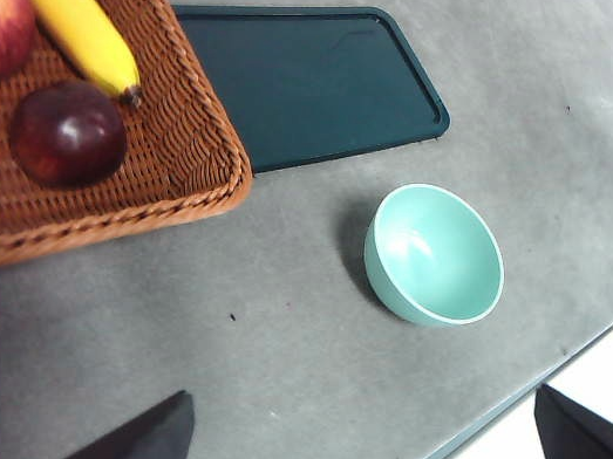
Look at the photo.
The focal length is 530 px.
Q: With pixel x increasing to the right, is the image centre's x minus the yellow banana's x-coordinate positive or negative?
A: positive
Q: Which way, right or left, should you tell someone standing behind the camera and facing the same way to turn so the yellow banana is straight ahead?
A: left
